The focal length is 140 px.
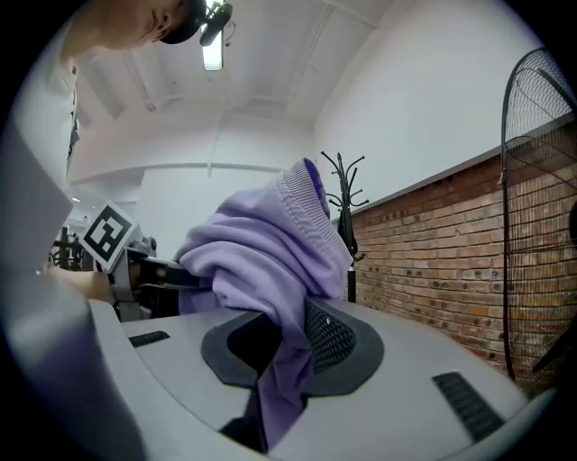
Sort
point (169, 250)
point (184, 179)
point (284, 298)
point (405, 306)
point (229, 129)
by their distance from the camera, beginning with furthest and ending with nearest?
point (229, 129) → point (184, 179) → point (169, 250) → point (405, 306) → point (284, 298)

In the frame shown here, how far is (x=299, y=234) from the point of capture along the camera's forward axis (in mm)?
100

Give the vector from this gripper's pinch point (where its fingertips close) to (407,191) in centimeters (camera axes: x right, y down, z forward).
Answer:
(73.1, -28.7, 57.2)

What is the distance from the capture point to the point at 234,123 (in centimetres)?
162.0

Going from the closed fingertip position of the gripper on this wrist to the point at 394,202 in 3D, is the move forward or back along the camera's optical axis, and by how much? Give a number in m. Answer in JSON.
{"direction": "forward", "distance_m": 0.748}

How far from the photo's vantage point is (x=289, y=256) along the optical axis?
101mm

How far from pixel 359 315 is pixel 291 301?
4.8cm

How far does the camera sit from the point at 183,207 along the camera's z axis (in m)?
1.353

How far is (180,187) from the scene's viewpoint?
1.370 meters

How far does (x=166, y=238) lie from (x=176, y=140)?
1357mm

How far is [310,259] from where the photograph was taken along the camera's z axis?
10.1 cm

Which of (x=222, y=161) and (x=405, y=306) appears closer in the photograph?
(x=405, y=306)

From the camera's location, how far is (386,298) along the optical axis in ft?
2.798

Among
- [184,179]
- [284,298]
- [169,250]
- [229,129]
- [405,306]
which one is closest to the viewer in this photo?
[284,298]

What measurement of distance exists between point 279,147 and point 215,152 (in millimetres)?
867

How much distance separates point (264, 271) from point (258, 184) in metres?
1.702

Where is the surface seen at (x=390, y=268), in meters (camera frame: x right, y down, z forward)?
(0.738, 0.296, 0.859)

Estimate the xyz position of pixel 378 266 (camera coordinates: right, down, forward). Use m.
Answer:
(0.706, 0.302, 0.979)

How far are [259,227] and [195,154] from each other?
2.057 m

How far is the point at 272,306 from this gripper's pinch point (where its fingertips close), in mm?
21

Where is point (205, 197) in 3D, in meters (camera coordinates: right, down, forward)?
(-1.022, -0.373, 1.441)

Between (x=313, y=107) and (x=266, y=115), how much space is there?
2.404ft

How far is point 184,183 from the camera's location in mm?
1388

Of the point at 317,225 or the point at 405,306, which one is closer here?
the point at 317,225

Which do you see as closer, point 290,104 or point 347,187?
point 347,187

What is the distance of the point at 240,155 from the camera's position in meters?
1.585

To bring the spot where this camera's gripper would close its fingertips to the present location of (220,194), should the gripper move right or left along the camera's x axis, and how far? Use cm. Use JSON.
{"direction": "left", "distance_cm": 83.8}
